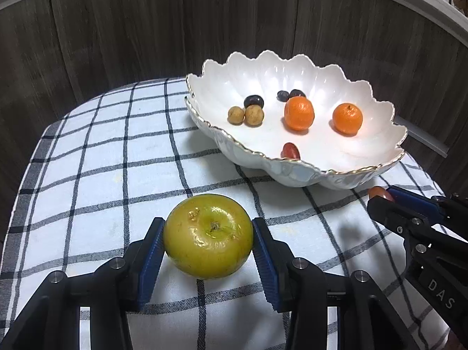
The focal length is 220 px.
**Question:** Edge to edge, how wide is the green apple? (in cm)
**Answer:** 4.4 cm

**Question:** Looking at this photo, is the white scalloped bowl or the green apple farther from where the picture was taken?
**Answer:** the white scalloped bowl

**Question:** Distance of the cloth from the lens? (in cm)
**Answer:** 23.7 cm

